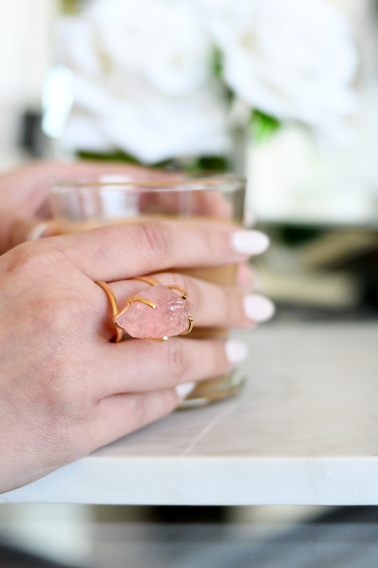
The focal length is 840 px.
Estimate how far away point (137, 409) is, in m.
0.315
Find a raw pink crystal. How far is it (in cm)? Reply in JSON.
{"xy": [158, 316], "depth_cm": 28.8}
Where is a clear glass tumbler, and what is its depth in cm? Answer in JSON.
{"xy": [161, 205], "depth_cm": 34.4}
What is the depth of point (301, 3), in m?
0.425
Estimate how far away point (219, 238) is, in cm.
33.6
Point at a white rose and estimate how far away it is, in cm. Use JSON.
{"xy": [147, 121], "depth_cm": 45.8}
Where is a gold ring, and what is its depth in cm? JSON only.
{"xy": [170, 315], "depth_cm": 29.1}
